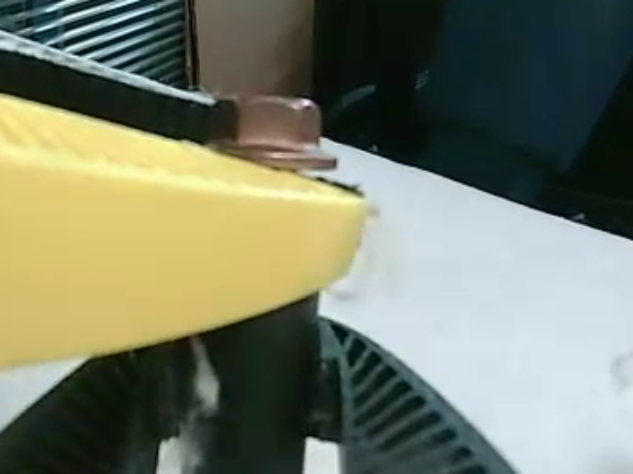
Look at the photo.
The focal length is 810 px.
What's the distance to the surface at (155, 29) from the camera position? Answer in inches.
The camera is 46.1in from the surface at (155, 29).
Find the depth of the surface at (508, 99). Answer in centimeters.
49.4cm.
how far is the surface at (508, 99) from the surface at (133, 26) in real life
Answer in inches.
Straight line: 30.5in.
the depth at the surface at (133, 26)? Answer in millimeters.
Its depth is about 1136mm.
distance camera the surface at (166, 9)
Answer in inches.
Looks like 46.0in.
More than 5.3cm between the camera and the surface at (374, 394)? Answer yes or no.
yes
